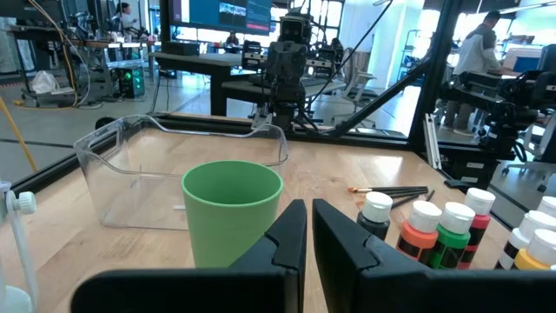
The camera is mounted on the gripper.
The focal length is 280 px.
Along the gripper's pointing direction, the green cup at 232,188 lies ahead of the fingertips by 153 millimetres.
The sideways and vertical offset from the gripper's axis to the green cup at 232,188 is 58 millimetres to the left and 65 millimetres down.
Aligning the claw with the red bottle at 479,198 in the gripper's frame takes 211 millimetres to the right and 91 millimetres down.
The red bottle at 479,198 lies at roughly 310 millimetres from the camera.
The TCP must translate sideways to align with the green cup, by 58 millimetres to the left.
